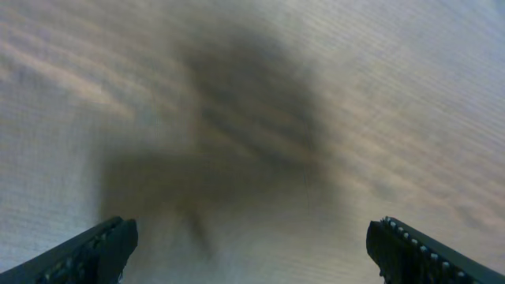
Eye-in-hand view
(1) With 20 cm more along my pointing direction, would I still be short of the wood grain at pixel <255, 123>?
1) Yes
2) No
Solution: 2
